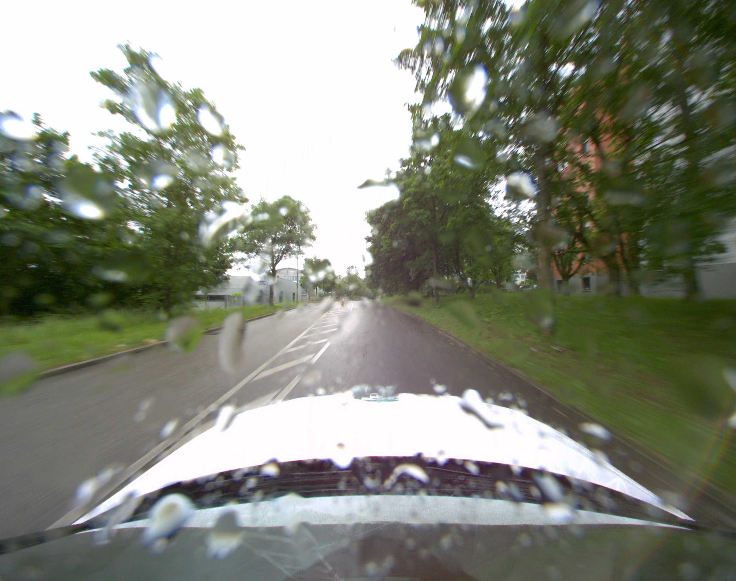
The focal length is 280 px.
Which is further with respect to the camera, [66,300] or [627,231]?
[66,300]

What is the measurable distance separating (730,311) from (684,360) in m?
4.79

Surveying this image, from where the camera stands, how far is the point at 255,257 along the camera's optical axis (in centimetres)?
2596

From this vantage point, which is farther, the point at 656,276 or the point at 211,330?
the point at 211,330

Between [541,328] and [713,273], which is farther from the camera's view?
[713,273]

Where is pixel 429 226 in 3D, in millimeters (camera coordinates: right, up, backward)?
(3150, 3445, -15402)

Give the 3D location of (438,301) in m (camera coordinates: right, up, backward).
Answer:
(4.30, -0.85, -18.11)

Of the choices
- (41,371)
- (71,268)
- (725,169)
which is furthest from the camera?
(71,268)

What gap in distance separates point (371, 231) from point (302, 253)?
11645 millimetres

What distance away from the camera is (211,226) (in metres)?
16.9

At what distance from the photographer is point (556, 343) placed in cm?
608

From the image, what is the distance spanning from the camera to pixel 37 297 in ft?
58.7

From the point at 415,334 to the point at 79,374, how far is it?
8.11m

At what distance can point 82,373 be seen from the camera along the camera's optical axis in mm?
5227

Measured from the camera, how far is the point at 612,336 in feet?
18.6

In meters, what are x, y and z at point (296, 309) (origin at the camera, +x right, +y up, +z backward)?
(-6.81, -1.77, -24.36)

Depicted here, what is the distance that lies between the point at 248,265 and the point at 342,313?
10.9 m

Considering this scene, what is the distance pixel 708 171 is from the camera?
378cm

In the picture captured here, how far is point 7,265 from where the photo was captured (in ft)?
48.5

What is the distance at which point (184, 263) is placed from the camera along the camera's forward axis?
13.5m

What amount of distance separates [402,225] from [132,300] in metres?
25.8

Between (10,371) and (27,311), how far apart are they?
65.3 ft

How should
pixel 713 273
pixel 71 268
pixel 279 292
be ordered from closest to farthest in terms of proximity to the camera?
pixel 71 268 → pixel 713 273 → pixel 279 292
